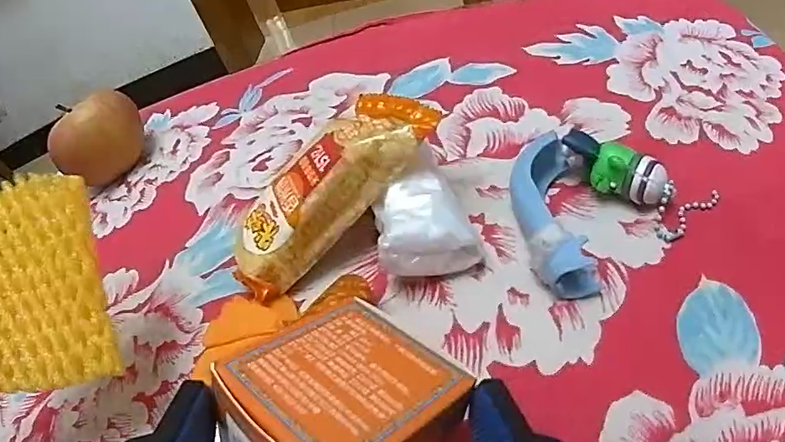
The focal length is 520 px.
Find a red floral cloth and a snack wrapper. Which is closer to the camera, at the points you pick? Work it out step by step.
Red floral cloth: pixel (757, 347), depth: about 12.3 cm
Snack wrapper: pixel (322, 197), depth: about 18.9 cm
Comparison: 12.3 < 18.9
Closer: red floral cloth
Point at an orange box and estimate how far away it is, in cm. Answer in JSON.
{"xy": [339, 423], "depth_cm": 10.2}
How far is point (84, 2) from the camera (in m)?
1.55
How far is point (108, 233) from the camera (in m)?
0.30
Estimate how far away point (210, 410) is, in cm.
11.1
